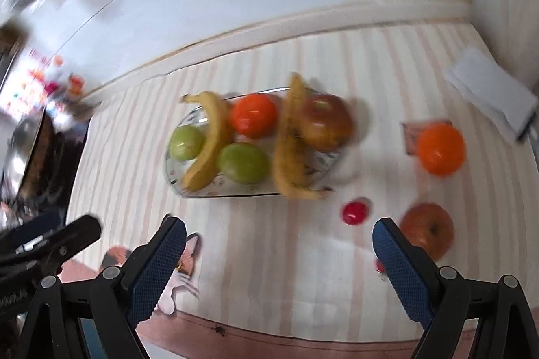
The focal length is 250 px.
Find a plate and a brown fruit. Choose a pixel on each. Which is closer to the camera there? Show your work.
Plate: at (319, 163), depth ≈ 30.4 cm
Brown fruit: at (326, 122), depth ≈ 25.3 cm
Comparison: 25.3 < 30.4
Closer to the camera: brown fruit
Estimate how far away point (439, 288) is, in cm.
6.1
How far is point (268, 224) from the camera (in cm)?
31.3
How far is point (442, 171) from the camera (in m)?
0.238
